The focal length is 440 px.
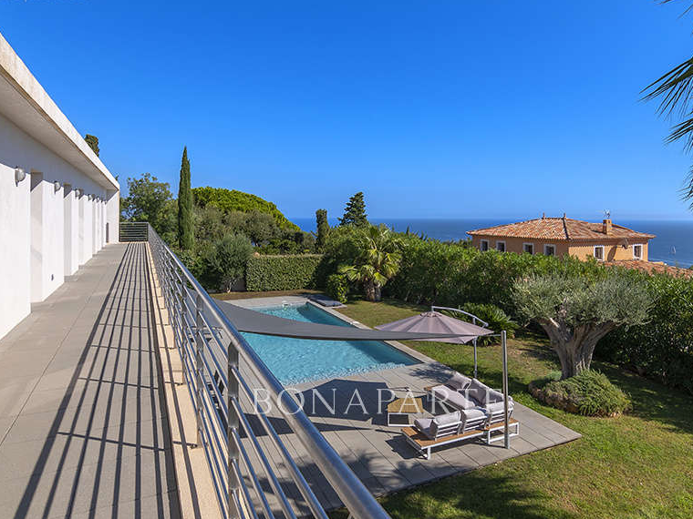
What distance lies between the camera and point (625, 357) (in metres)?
11.1

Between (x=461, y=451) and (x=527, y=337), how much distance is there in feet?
27.1

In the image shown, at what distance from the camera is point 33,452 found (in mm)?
2819

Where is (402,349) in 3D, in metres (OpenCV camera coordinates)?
(1.75, 2.75, 13.25)

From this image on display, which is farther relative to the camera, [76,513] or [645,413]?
[645,413]

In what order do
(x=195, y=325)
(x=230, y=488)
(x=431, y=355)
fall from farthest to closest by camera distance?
(x=431, y=355)
(x=195, y=325)
(x=230, y=488)

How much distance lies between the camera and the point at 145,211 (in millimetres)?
35097

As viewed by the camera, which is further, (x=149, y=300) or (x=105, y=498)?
(x=149, y=300)

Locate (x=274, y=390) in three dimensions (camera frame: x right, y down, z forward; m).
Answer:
(-0.20, 0.37, 1.25)

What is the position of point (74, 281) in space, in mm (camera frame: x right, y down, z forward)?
(-5877, 487, 9995)

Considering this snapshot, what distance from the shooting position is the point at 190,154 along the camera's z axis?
31983 millimetres

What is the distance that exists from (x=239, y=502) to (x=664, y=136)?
4903mm

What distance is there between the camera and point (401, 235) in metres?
22.5

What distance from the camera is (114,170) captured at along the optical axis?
122ft

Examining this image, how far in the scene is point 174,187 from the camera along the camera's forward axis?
35660 mm

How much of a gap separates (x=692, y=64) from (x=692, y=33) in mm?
334

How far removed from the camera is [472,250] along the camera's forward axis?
17.3 metres

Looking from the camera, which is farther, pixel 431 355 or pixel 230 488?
pixel 431 355

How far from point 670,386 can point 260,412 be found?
11745mm

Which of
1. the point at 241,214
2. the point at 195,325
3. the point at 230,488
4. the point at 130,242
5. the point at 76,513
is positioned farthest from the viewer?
the point at 241,214

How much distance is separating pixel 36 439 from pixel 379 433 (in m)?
5.60

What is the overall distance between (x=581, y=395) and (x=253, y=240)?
112 ft

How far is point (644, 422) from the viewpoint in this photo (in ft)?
25.8
